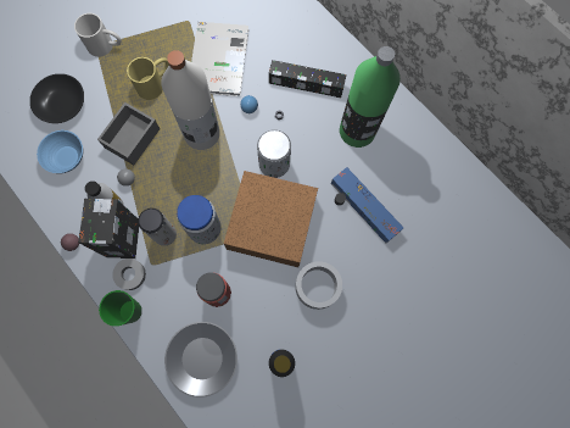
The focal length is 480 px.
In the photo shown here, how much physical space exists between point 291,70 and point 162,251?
1.719 feet

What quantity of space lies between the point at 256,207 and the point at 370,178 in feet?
0.94

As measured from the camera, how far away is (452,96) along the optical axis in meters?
1.08

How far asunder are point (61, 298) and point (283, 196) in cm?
127.2

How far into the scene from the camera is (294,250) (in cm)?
101.7

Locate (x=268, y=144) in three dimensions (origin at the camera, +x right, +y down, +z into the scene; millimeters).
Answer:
(-36, -149, 1035)

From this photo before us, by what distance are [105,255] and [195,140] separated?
0.33 meters

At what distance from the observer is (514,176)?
1.09m

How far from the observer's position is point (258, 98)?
1.19m

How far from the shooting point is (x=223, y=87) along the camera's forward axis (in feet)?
3.86

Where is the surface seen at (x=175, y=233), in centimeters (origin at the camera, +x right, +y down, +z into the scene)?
(-24.8, 4.4, 108.1)

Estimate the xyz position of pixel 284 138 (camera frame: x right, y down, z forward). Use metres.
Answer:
(-0.002, -0.162, 1.039)

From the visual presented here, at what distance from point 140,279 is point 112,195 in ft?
0.64

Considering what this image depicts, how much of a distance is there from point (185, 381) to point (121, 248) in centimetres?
31.0

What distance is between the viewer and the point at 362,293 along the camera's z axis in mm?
1063

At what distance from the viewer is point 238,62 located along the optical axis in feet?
3.92

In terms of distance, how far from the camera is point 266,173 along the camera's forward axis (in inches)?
43.82

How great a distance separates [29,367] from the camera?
1804mm
